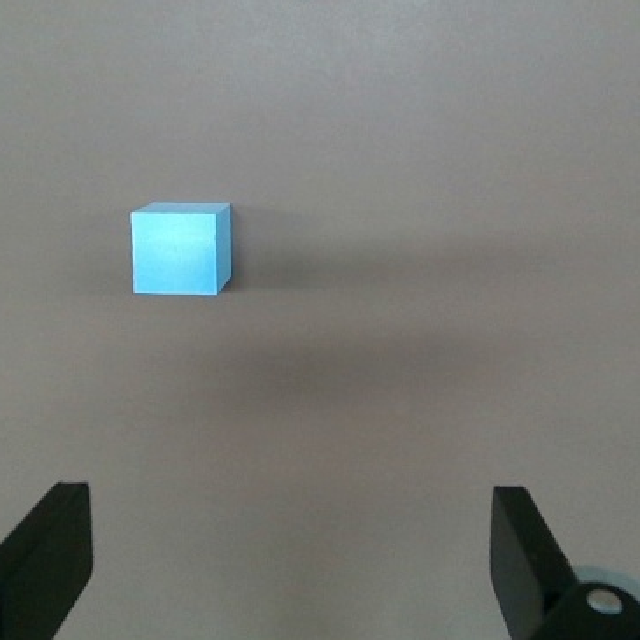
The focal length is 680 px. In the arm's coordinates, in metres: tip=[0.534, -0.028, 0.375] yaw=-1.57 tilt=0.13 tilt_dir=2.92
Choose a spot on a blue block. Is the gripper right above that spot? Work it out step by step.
Blue block: at (181, 239)
Spot straight below the gripper: (336, 219)
Error right in the image ≈ -0.107 m
Error up in the image ≈ -0.002 m
Image right, in the arm's axes = (cos(yaw), sin(yaw)) = (cos(-1.57), sin(-1.57)) = (0.001, -1.000)
Image up, in the arm's axes = (-sin(yaw), cos(yaw)) = (1.000, 0.001)
Move = error right × image right + error up × image up = -0.107 × (0.001, -1.000) + (-0.002) × (1.000, 0.001) = (-0.002, 0.107) m
New position = tip + move = (0.534, -0.028) + (-0.002, 0.107) = (0.532, 0.079) m
Distance to move = √((-0.002)² + 0.107²) = 0.107 m
Lined up (within 0.02 m)? 0.107 ≥ 0.02, so no
